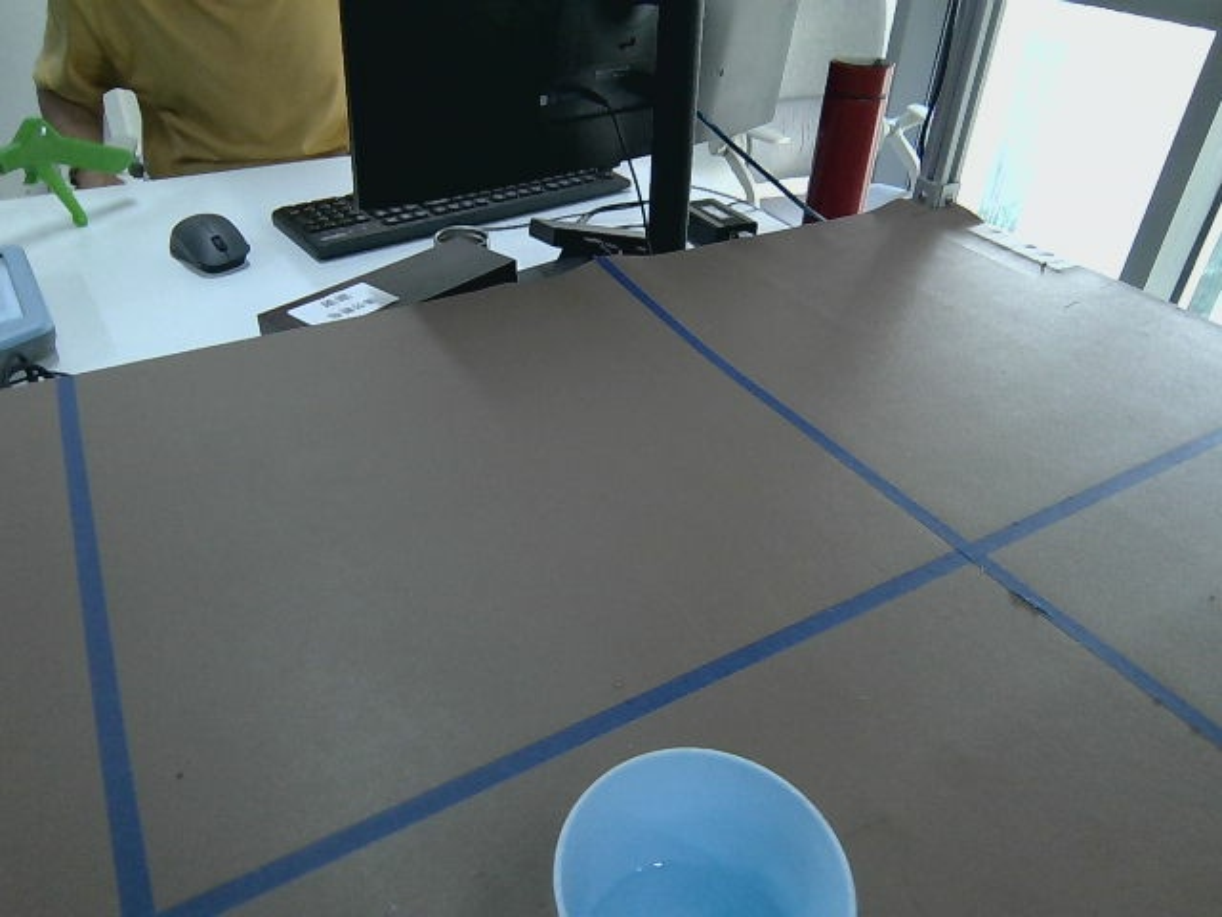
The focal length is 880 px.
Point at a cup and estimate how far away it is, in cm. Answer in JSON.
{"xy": [705, 851], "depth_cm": 27.3}
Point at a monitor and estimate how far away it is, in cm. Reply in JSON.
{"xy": [516, 98], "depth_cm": 75.7}
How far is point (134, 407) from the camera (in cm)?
54.5
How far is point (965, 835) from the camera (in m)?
0.330
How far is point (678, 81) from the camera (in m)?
0.767
